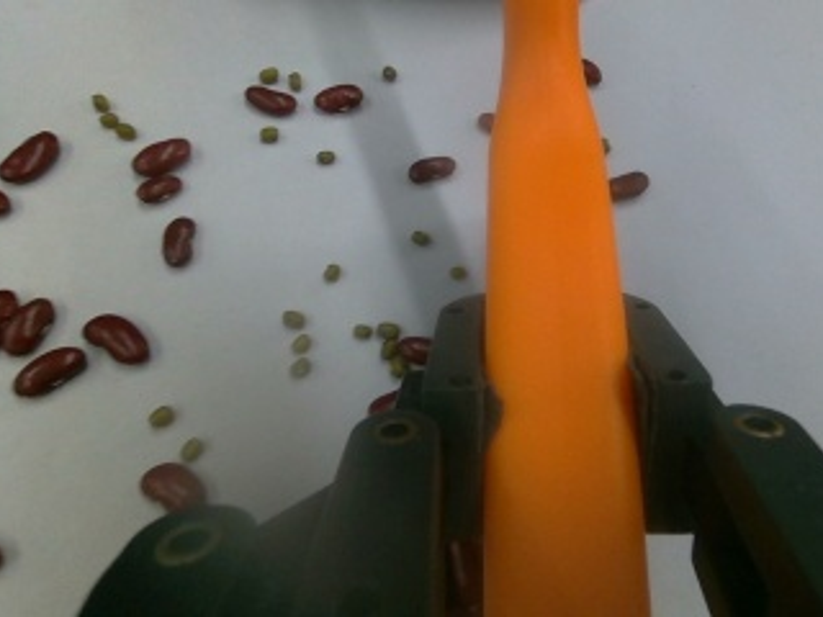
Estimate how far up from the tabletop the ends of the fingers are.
3.9 centimetres.
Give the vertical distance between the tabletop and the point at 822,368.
0.0 centimetres.
